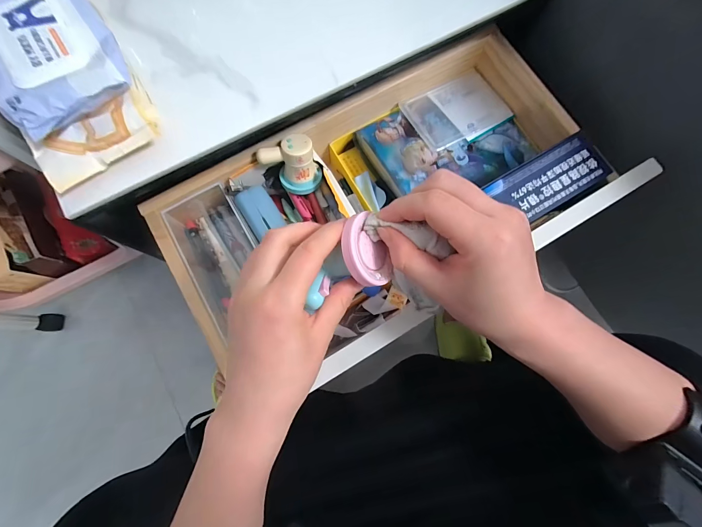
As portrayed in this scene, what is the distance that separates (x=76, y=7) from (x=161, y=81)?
0.080m

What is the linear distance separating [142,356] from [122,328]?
79 millimetres

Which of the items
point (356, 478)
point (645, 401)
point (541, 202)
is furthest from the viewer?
point (356, 478)

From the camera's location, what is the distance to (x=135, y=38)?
1.029 ft

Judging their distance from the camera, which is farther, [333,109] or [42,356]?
[42,356]

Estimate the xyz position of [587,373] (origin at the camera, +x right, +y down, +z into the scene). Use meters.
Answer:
(0.144, 0.067, 0.191)

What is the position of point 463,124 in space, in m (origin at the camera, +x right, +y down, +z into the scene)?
(0.147, -0.181, 0.409)

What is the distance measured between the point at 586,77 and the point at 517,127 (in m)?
0.083

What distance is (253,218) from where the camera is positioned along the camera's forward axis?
13.21 inches

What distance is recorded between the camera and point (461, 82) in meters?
0.429

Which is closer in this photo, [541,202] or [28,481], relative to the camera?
[541,202]

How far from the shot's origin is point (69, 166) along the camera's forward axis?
266 millimetres

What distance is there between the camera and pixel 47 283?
571 millimetres

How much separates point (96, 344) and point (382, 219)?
2.669ft

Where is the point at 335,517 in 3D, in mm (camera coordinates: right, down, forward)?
(-21, 340, 418)

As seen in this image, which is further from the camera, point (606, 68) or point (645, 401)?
point (606, 68)

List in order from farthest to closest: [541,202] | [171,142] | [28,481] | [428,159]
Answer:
[28,481] → [428,159] → [541,202] → [171,142]

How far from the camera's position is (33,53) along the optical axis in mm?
256

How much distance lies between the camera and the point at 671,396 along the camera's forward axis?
0.635 ft

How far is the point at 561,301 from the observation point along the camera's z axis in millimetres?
207

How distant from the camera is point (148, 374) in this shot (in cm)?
70.4

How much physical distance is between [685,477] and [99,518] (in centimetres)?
42.8

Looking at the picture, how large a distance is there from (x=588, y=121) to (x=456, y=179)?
1.064ft
